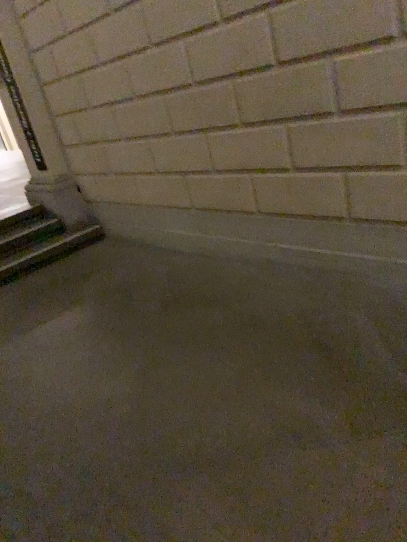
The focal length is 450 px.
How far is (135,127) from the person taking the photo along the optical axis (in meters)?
3.42

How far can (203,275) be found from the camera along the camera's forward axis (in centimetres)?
309

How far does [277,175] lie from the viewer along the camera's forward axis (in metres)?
2.67

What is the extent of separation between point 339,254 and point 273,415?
118cm

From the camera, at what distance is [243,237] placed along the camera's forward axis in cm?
310

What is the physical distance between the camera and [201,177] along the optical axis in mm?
3154

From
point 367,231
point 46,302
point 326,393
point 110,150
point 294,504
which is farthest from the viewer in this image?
point 110,150

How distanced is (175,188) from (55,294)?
1219mm

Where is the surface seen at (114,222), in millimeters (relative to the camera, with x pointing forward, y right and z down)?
(4289, -839, -409)

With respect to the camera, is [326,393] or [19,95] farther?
[19,95]

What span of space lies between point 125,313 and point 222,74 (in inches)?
61.4

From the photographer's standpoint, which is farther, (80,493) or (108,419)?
(108,419)

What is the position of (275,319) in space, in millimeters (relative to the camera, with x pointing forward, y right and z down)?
(2393, 389, 291)

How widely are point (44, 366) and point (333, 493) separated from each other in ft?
5.58

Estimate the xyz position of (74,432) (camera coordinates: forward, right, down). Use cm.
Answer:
(193, -55, 72)

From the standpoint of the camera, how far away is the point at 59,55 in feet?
12.2

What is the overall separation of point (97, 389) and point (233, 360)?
67cm

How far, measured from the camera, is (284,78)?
233cm

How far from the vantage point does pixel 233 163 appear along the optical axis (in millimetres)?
2873

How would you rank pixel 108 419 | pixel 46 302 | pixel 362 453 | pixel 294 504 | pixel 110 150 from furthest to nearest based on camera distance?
pixel 110 150
pixel 46 302
pixel 108 419
pixel 362 453
pixel 294 504

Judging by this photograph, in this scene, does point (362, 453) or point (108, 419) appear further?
point (108, 419)

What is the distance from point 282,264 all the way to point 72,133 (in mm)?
2401

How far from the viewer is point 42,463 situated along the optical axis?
1.80 meters
